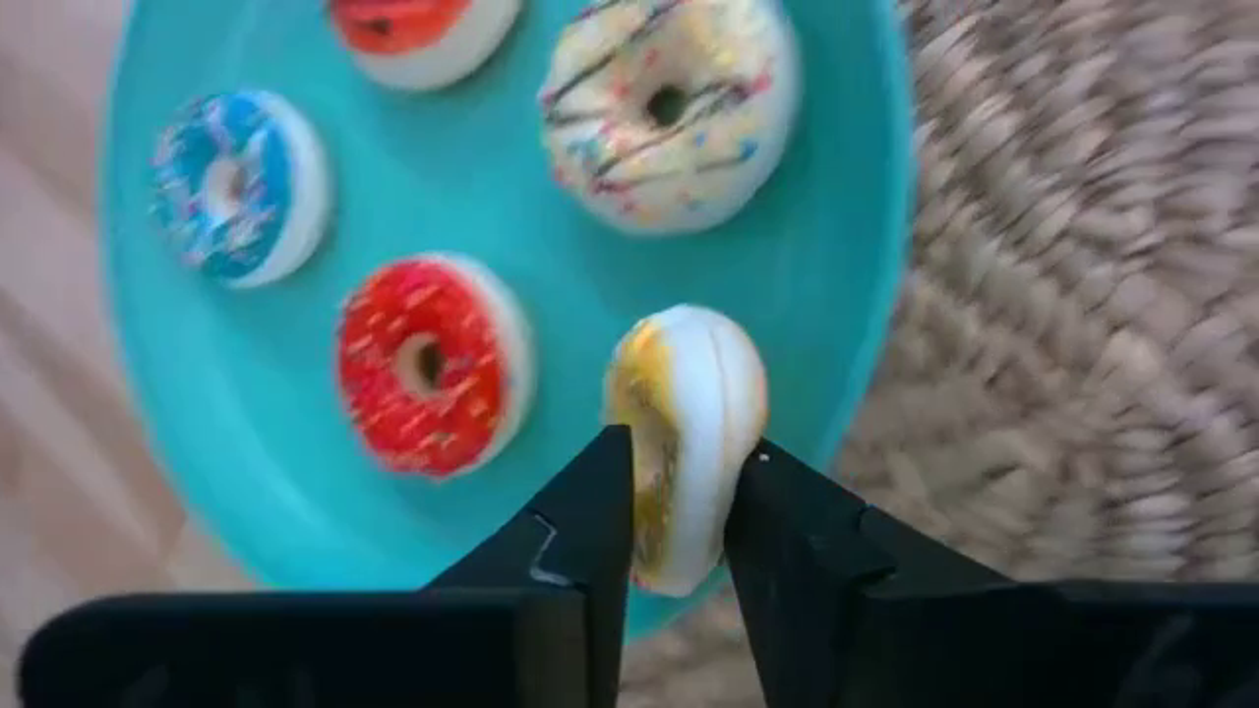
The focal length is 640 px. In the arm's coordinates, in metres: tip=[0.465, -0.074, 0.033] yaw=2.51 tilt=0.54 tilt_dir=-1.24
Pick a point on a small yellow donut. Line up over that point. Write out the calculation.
Small yellow donut: at (681, 425)
Going straight down, the gripper lands at: (687, 459)
Gap right in the image ~ 0.005 m
Gap up in the image ~ 0.009 m
Image right, in the arm's axes = (cos(yaw), sin(yaw)) = (cos(2.51), sin(2.51)) = (-0.807, 0.590)
Image up, in the arm's axes = (-sin(yaw), cos(yaw)) = (-0.590, -0.807)
Move = gap right * image right + gap up * image up = 0.005 * (-0.807, 0.590) + 0.009 * (-0.590, -0.807) = (-0.009, -0.004) m
Goal = tip + move = (0.465, -0.074) + (-0.009, -0.004) = (0.456, -0.078) m
Length of the move = sqrt((-0.009)**2 + (-0.004)**2) = 0.010 m
Already lined up (within 0.02 m)? 0.010 < 0.02, so yes
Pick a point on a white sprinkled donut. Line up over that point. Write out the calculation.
White sprinkled donut: at (669, 109)
Going straight down, the gripper lands at: (687, 459)
Gap right in the image ~ -0.007 m
Gap up in the image ~ 0.063 m
Image right, in the arm's axes = (cos(yaw), sin(yaw)) = (cos(2.51), sin(2.51)) = (-0.807, 0.590)
Image up, in the arm's axes = (-sin(yaw), cos(yaw)) = (-0.590, -0.807)
Move = gap right * image right + gap up * image up = -0.007 * (-0.807, 0.590) + 0.063 * (-0.590, -0.807) = (-0.032, -0.055) m
Goal = tip + move = (0.465, -0.074) + (-0.032, -0.055) = (0.433, -0.129) m
Length of the move = sqrt((-0.032)**2 + (-0.055)**2) = 0.064 m
Already lined up (within 0.02 m)? 0.064 >= 0.02, so no
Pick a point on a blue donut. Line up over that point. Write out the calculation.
Blue donut: at (237, 183)
Going straight down, the gripper lands at: (687, 459)
Gap right in the image ~ -0.121 m
Gap up in the image ~ 0.057 m
Image right, in the arm's axes = (cos(yaw), sin(yaw)) = (cos(2.51), sin(2.51)) = (-0.807, 0.590)
Image up, in the arm's axes = (-sin(yaw), cos(yaw)) = (-0.590, -0.807)
Move = gap right * image right + gap up * image up = -0.121 * (-0.807, 0.590) + 0.057 * (-0.590, -0.807) = (0.064, -0.117) m
Goal = tip + move = (0.465, -0.074) + (0.064, -0.117) = (0.529, -0.191) m
Length of the move = sqrt(0.064**2 + (-0.117)**2) = 0.133 m
Already lined up (within 0.02 m)? 0.133 >= 0.02, so no
